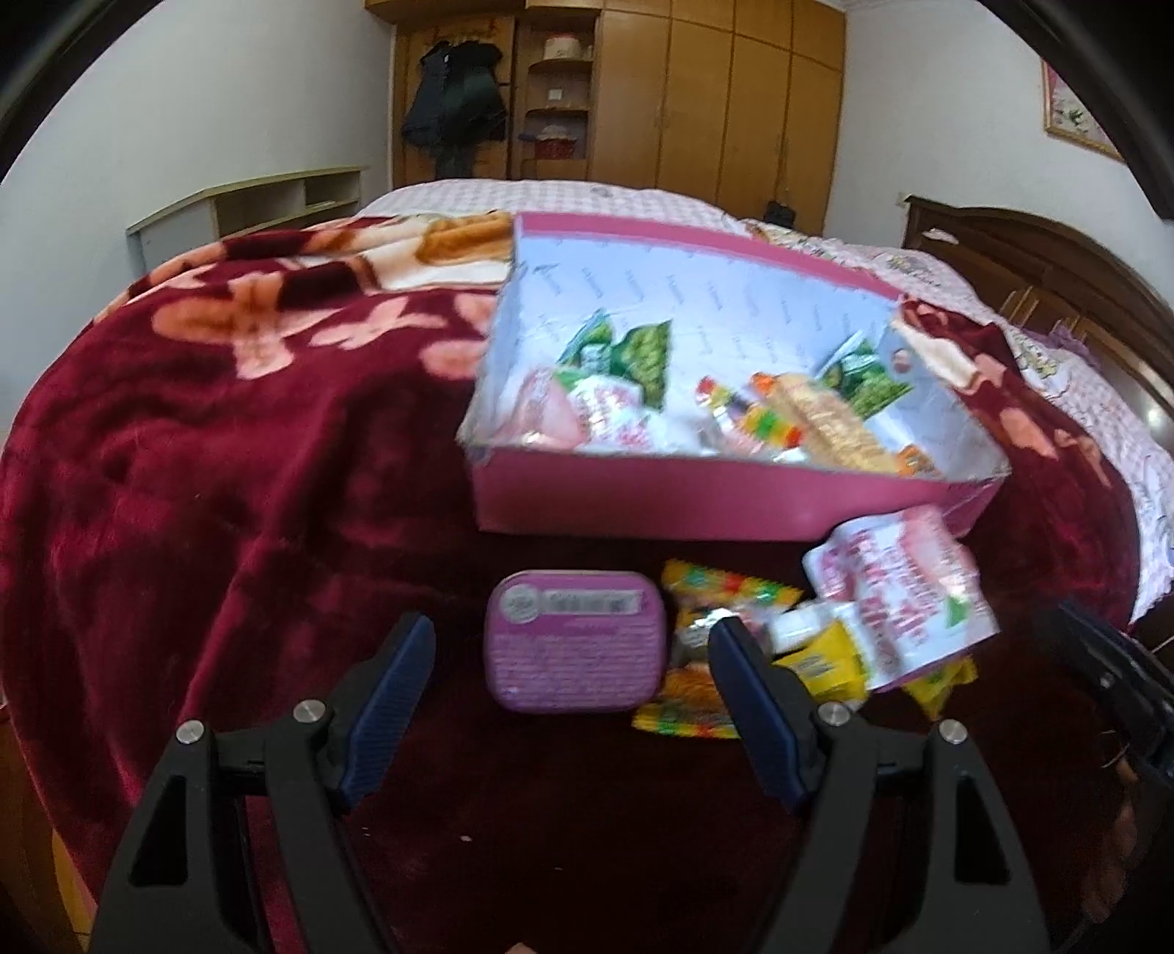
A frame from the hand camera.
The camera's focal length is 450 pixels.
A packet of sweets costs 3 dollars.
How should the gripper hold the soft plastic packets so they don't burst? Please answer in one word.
Gently
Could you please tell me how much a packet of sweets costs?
A packet of sweets costs 3 dollars.
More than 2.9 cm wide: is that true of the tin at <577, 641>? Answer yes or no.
yes
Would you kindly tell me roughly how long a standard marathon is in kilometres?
A standard marathon is about 42.2 kilometres long.
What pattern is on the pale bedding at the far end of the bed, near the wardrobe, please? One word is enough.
Checkered
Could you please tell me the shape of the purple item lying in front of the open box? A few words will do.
Rectangular with rounded corners
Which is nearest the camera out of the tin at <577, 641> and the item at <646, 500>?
the tin
